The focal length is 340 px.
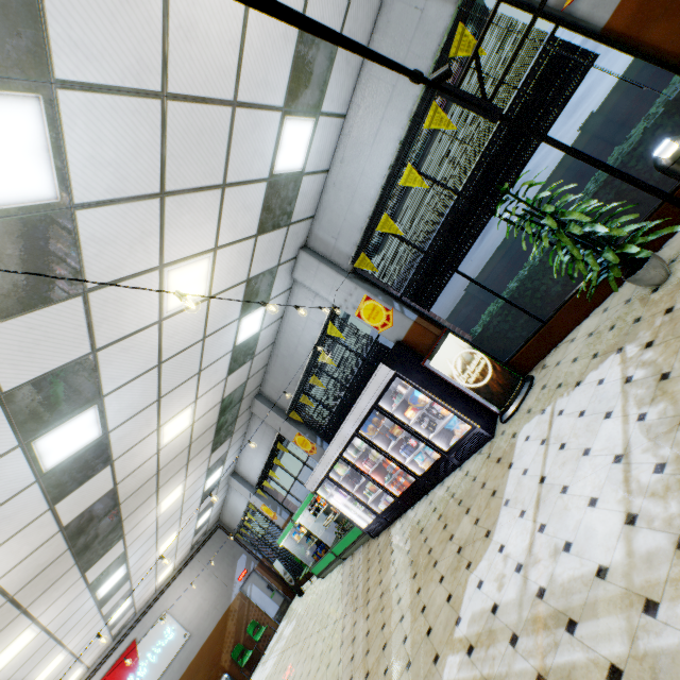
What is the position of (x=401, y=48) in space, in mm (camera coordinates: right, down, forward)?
(884, -4219, 4918)

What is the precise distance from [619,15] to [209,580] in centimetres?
1998

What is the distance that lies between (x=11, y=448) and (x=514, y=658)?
5.28 metres

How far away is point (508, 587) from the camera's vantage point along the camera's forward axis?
3270 millimetres

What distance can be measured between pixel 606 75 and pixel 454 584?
38.2 meters

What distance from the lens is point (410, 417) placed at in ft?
22.3

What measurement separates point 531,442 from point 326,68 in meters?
5.73

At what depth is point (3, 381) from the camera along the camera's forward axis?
322 centimetres

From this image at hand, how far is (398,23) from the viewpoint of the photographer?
4.80 m

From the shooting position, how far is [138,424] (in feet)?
18.5

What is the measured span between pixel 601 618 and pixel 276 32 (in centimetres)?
580

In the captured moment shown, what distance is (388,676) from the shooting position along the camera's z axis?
4.25m

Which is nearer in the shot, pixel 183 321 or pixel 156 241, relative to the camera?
pixel 156 241

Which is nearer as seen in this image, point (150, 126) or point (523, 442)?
point (150, 126)

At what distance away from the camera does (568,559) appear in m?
2.82

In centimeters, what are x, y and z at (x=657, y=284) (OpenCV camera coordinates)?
(376, -66, 404)

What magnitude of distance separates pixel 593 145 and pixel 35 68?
44.9 ft

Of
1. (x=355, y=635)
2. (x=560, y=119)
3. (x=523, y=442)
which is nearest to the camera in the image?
(x=523, y=442)

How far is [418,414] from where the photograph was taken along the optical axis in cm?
645

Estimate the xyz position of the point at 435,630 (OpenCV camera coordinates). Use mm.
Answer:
(1100, 3362, 3934)

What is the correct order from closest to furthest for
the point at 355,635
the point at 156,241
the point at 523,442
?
the point at 156,241 < the point at 523,442 < the point at 355,635

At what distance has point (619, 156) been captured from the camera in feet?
15.2

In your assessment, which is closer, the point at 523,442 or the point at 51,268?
the point at 51,268
